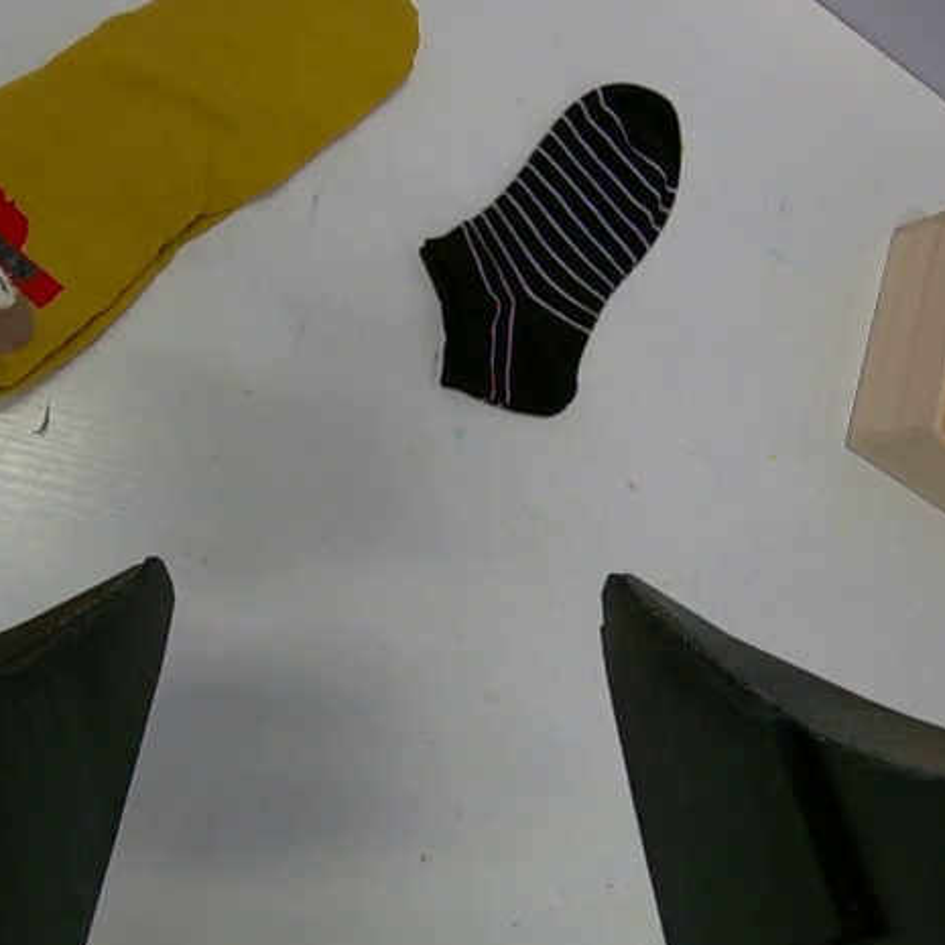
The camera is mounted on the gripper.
- L/R of the black striped sock at x=525, y=275 w.r.t. gripper: Right.
- end effector approach distance the black striped sock at x=525, y=275: 246 mm.
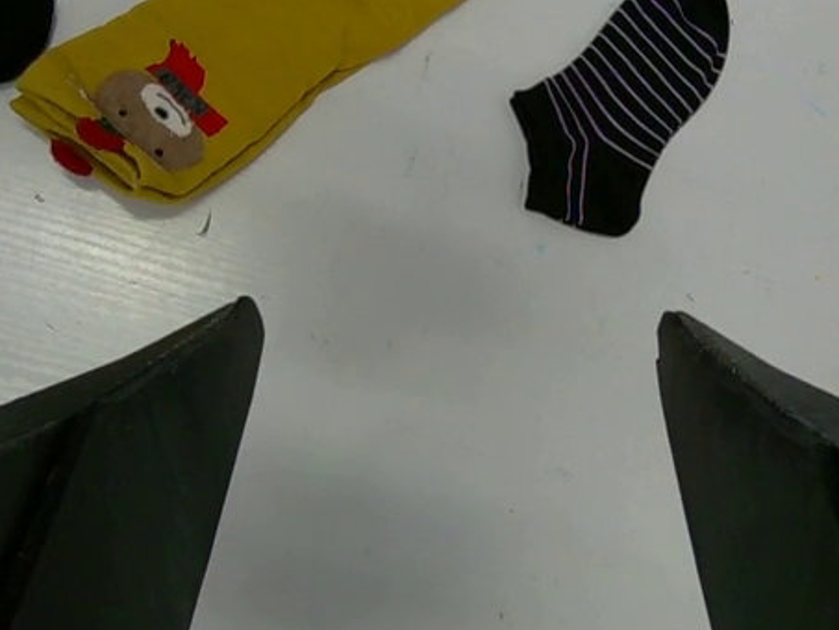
- L/R of the sock at x=597, y=123 w.r.t. gripper: Right.
- end effector approach distance the sock at x=597, y=123: 245 mm.
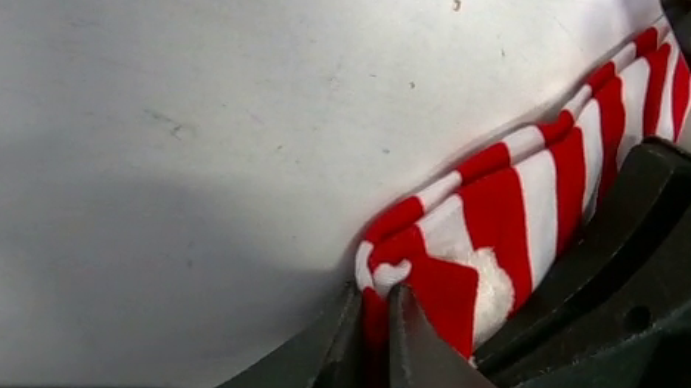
- L/R of the Santa sock w.r.t. gripper: Right.
- end effector approach distance the Santa sock: 21 mm.
